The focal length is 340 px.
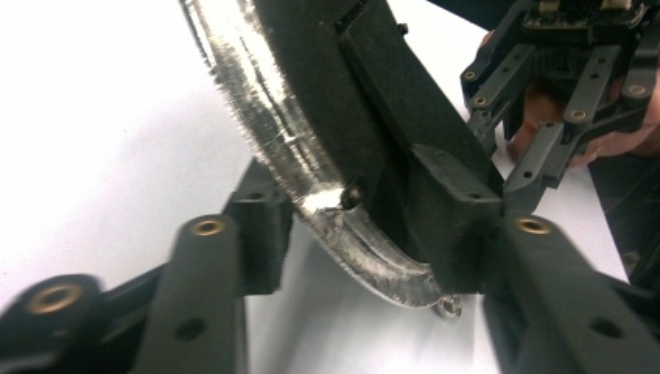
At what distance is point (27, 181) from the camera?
0.419 ft

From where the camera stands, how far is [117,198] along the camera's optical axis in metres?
0.136

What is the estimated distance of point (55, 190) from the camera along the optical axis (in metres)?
0.129

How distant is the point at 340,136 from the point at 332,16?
0.032 m

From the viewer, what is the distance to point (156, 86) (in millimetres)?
186

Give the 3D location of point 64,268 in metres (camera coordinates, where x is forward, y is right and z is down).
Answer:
(0.113, -0.090, 0.027)

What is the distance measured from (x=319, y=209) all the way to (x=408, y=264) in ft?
0.118

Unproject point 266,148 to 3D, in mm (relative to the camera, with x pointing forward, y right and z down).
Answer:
(79, -15, -9)

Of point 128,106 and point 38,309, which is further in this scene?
point 128,106

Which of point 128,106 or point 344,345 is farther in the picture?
point 128,106

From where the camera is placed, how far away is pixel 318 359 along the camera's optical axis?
121 millimetres

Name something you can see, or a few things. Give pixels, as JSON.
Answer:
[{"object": "small metal ring", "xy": [449, 306]}]

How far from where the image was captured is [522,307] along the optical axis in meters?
0.063

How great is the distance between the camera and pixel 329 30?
0.288ft

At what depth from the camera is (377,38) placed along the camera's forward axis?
100mm

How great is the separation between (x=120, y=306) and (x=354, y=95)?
73 mm

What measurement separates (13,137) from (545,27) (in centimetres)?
27.7

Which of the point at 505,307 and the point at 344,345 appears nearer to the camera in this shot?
the point at 505,307
